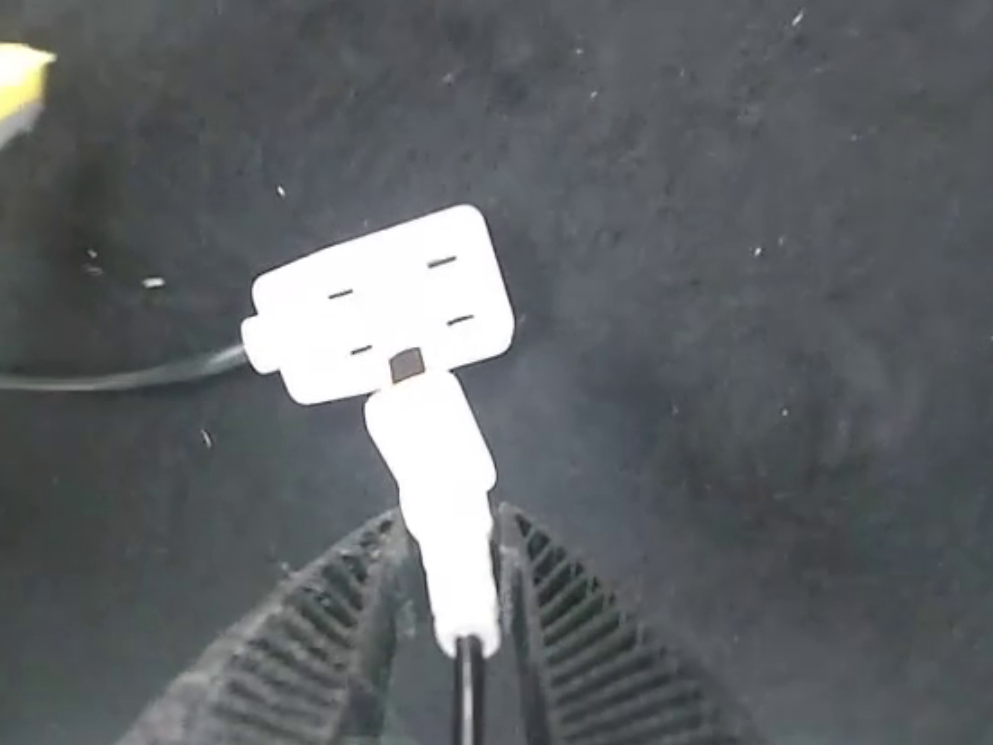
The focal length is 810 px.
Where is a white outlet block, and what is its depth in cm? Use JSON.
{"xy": [416, 283], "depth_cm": 16.2}
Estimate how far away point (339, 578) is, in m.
0.109
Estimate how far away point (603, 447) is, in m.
0.190
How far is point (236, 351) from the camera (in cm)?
18.1
